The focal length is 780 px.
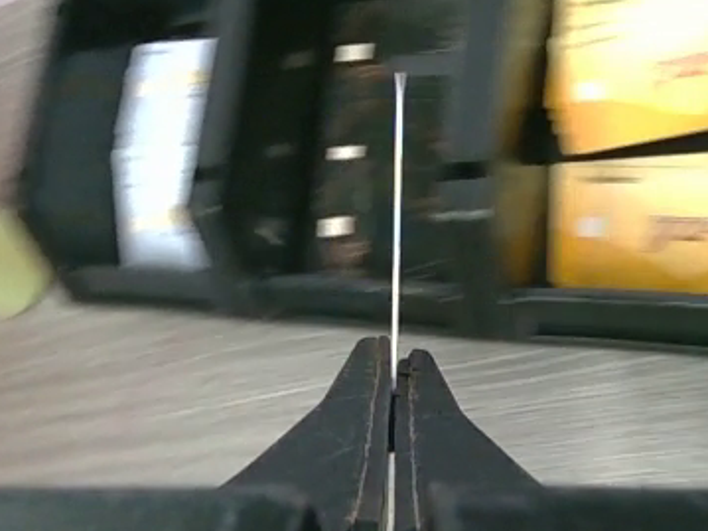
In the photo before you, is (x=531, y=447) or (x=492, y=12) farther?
(x=531, y=447)

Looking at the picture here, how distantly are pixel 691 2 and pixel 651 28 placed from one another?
0.02 meters

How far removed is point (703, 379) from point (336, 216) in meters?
0.18

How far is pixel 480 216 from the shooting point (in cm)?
26.9

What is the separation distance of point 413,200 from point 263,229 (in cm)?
7.0

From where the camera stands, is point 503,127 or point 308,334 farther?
point 308,334

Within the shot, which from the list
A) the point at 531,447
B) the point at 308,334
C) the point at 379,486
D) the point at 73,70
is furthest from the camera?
the point at 73,70

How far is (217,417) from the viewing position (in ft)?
1.31

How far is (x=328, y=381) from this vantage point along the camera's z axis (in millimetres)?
372

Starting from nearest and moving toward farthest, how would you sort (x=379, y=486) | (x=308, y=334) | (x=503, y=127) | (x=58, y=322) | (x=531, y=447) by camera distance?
(x=379, y=486)
(x=503, y=127)
(x=531, y=447)
(x=308, y=334)
(x=58, y=322)

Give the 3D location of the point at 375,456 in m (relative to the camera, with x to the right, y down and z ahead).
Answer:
(0.003, 0.023, 0.092)

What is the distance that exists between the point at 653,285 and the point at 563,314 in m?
0.05

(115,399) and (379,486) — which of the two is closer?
(379,486)

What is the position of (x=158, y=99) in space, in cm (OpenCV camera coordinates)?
(-10.7, -9.1, 43.2)

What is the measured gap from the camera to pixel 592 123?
30.9cm

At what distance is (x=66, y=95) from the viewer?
0.41m

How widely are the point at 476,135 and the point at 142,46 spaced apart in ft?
0.82

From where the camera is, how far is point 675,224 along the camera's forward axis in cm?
30.0

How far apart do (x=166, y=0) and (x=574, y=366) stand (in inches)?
11.22

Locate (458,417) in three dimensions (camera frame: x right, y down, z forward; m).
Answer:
(0.014, 0.021, 0.105)

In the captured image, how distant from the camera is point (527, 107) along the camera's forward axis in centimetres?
30.3

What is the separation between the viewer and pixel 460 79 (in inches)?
11.11

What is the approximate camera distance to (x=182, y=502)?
35mm
